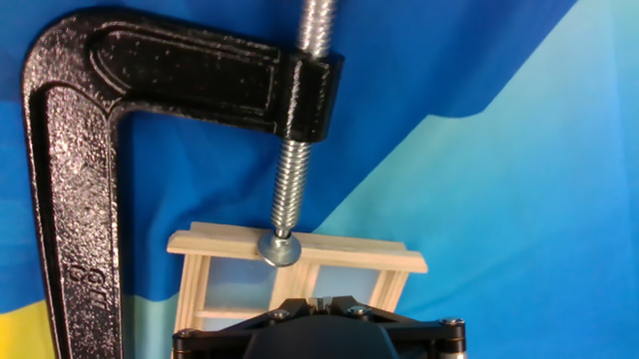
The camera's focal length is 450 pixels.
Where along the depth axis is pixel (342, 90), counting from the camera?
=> 8.7 inches
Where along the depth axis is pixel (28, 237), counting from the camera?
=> 9.4 inches
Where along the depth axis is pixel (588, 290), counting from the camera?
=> 12.9 inches
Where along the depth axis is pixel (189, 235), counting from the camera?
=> 9.4 inches
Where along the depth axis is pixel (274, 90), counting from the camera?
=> 7.7 inches
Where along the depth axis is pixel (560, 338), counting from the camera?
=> 13.9 inches
